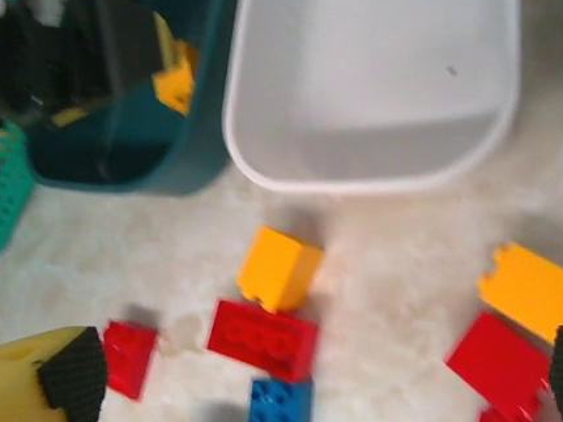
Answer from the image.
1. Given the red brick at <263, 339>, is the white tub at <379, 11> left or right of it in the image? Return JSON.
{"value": "right"}
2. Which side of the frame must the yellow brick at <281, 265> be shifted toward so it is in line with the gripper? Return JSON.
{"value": "right"}
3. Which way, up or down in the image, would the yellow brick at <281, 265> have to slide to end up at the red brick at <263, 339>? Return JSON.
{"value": "down"}
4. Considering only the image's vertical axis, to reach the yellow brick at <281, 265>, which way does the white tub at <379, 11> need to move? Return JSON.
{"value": "down"}
